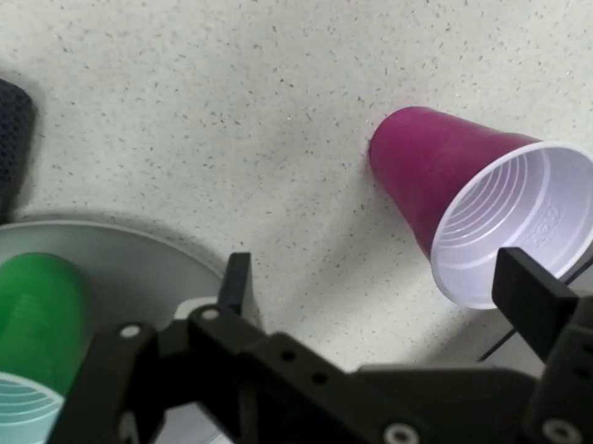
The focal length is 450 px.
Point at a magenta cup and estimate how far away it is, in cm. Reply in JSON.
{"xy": [492, 189], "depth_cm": 26.5}
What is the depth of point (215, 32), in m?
0.25
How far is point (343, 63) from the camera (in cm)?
27.4
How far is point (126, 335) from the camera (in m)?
0.10
